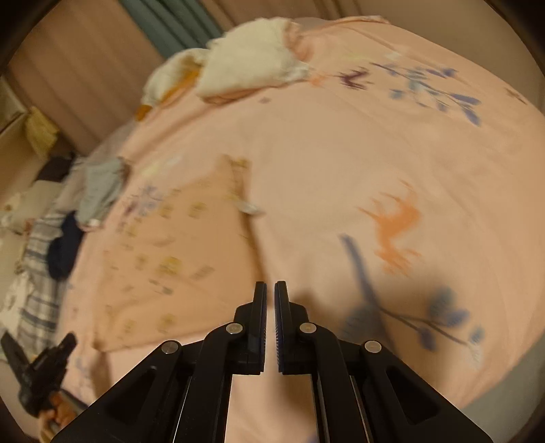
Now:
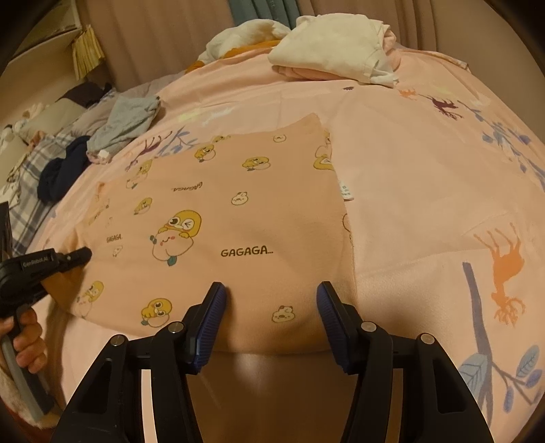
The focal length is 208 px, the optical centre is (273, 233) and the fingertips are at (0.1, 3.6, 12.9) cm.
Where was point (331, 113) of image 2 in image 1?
[249, 135]
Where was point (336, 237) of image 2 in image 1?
[243, 250]
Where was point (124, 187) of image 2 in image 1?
[123, 250]
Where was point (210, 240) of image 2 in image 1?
[187, 272]
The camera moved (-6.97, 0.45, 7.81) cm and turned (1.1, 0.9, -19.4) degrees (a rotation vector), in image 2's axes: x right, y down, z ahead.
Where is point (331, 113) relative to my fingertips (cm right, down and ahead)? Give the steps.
In image 1: (249, 135)
Lens distortion: too large to triangulate
Depth ≈ 25.0 cm
Right of the camera ≈ 8.2 cm
Down from the camera ≈ -17.0 cm
From the fingertips = (right, down, depth) − fingertips = (8.2, -17.0, 25.0) − (0.1, 3.6, 12.9) = (8.1, -20.6, 12.1) cm
Would the fingertips close on that exact spot? no
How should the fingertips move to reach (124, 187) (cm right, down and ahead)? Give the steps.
In image 1: (123, 250)
Lens distortion: significant, but it mostly cancels in the depth
Without the rotation = (123, 250) rotated by (-1.1, -0.9, 19.4) degrees = (120, 202)
Shift in y = 202 − 187 = 15 px
Pixels from centre = 202 − 233 = -31 px
Depth = (focal length × move down − pixels from centre × move ahead) / shift = (208 × 0.45 − (-31) × 7.81) / 15 = (93.6 − (-242.11)) / 15 = 335.71 / 15 = 22.4 cm
Right of the camera ≈ -20.1 cm
Down from the camera ≈ -6.2 cm
From the fingertips = (right, down, depth) − fingertips = (-20.1, -6.2, 22.4) − (0.1, 3.6, 12.9) = (-20.2, -9.8, 9.5) cm
Would the fingertips close on that exact spot? no
